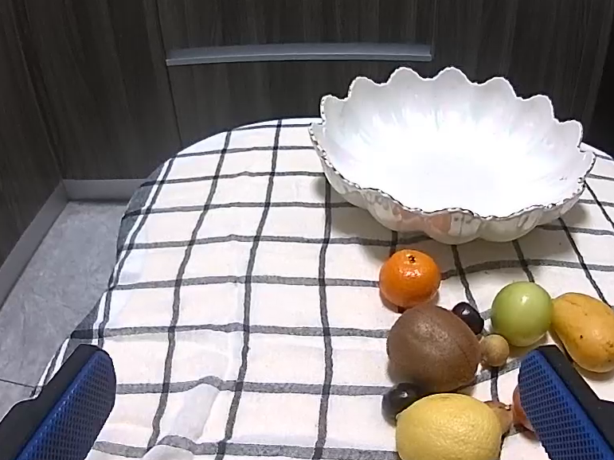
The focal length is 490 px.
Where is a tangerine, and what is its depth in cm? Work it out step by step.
Location: (408, 278)
Endpoints: (378, 280), (441, 280)
Size in the image = 441 - 378 = 63 px
Real size ≈ 4.9 cm
Distance from the camera = focal length · real size / size in the image = 490 · 4.9 / 63 = 38.1 cm
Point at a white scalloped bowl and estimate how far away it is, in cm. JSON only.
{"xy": [451, 153], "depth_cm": 55.4}
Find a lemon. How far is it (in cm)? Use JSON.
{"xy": [447, 438], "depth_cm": 23.6}
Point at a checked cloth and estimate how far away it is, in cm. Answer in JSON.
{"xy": [243, 305], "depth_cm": 38.6}
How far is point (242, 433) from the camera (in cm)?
29.4
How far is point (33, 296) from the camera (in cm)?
103.0
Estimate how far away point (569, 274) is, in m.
0.40
